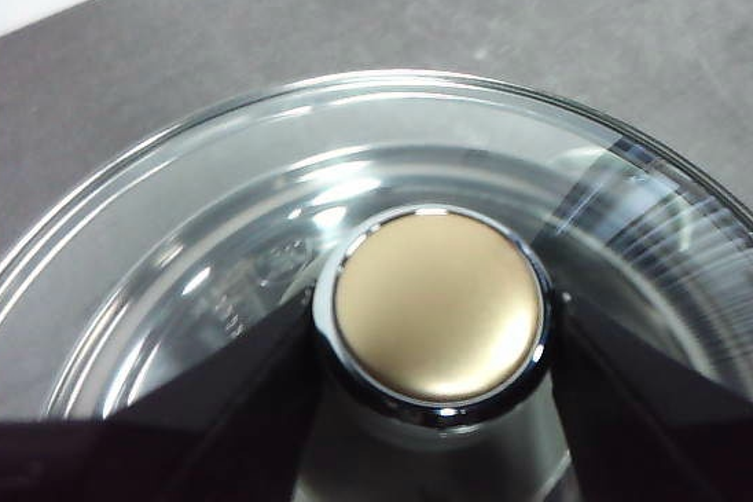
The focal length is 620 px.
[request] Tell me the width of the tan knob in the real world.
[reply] 3.5 cm
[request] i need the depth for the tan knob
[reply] 10.4 cm
